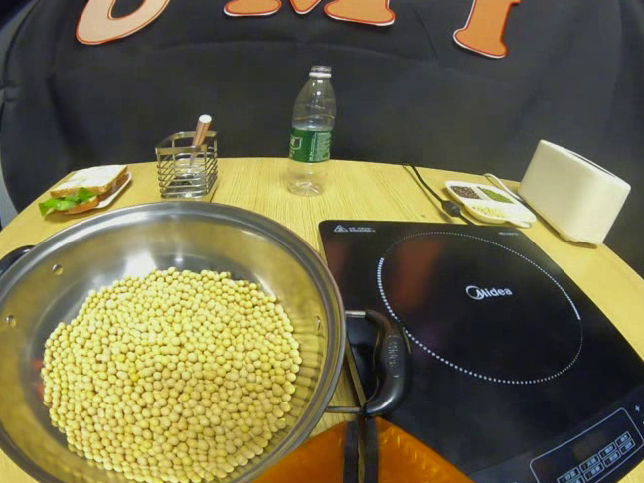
[request] Depth to the surface at (x=141, y=127), please.
[reply] 65.0 centimeters.
[request] What depth would a depth sensor at the camera report for the surface at (x=339, y=480)?
[reply] 7.3 centimeters.
[request] Which has the larger distance to the camera, the surface at (x=284, y=271) or the surface at (x=571, y=194)?
[reply] The surface at (x=571, y=194).
